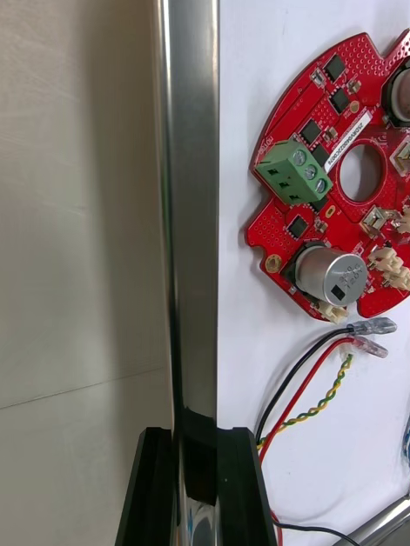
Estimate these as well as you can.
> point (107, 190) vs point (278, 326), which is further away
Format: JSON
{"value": "point (278, 326)"}
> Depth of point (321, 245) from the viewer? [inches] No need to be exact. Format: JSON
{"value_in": 5}
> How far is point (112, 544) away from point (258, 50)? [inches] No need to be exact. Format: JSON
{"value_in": 9}
